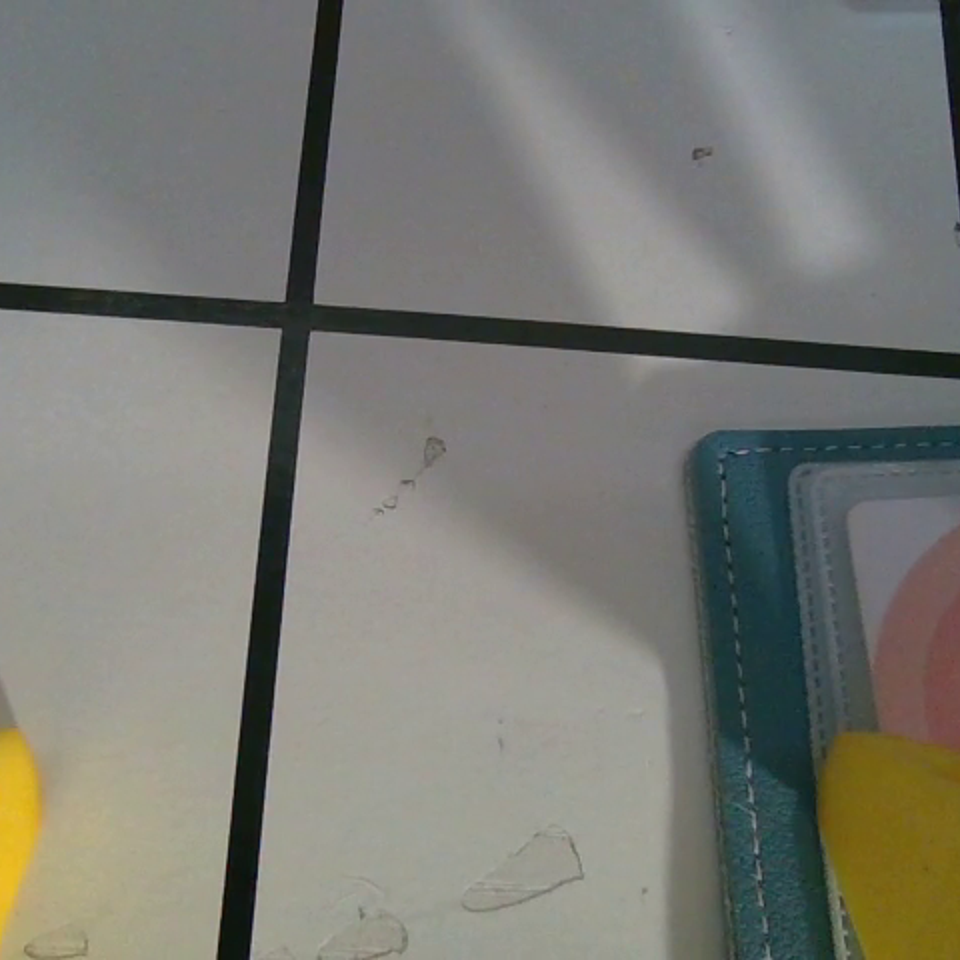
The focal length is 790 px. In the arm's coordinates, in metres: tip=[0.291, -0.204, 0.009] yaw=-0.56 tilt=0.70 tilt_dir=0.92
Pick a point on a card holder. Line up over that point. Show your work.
Card holder: pixel (749, 661)
Going straight down, the gripper lands at: (423, 767)
Offset right in the picture ≈ 0.041 m
Offset up in the picture ≈ 0.012 m
Picture right, in the arm's axes = (cos(yaw), sin(yaw)) = (cos(-0.56), sin(-0.56)) = (0.847, -0.531)
Picture up, in the arm's axes = (-sin(yaw), cos(yaw)) = (0.531, 0.847)
Move = offset right × picture right + offset up × picture up = 0.041 × (0.847, -0.531) + 0.012 × (0.531, 0.847) = (0.041, -0.012) m
New position = tip + move = (0.291, -0.204) + (0.041, -0.012) = (0.332, -0.216) m
Distance to move = √(0.041² + (-0.012)²) = 0.043 m
Lined up before the move (within 0.02 m)? 0.043 ≥ 0.02, so no
